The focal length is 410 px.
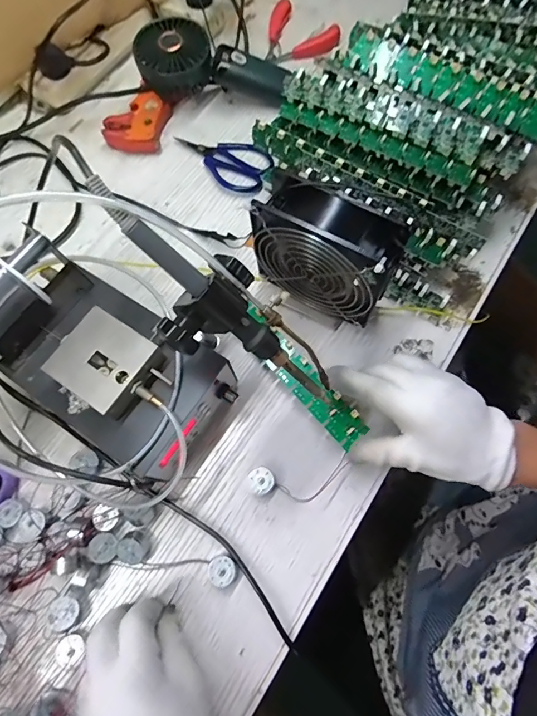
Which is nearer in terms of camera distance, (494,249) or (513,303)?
(494,249)

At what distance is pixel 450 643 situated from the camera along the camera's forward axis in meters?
0.285

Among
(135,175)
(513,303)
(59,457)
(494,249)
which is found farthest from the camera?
(513,303)

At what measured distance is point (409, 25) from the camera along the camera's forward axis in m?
0.460

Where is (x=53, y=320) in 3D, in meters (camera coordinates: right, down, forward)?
(-0.185, -0.032, 0.354)

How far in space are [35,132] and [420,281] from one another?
49.9 cm

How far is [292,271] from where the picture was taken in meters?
0.364

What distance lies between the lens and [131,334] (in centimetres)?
31.7

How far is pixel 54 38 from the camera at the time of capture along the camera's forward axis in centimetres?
49.2

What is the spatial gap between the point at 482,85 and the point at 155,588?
1.757ft

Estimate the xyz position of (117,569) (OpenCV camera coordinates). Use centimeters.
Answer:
(-13.0, 18.3, 35.3)

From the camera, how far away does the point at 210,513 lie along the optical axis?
1.165 feet

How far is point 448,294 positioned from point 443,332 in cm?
3.9

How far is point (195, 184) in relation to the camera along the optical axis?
477 mm

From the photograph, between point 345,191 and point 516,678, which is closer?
point 516,678

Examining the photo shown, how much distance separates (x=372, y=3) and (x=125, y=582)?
2.529 ft

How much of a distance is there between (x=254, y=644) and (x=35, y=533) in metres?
0.205

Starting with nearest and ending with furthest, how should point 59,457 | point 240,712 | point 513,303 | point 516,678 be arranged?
point 516,678, point 240,712, point 59,457, point 513,303

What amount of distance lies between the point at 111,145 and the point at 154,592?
1.587 feet

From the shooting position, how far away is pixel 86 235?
0.469m

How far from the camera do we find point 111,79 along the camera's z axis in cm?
54.3

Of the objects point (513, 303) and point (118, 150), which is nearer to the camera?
point (118, 150)

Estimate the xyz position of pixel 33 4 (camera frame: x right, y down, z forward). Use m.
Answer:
(-0.281, -0.424, 0.490)
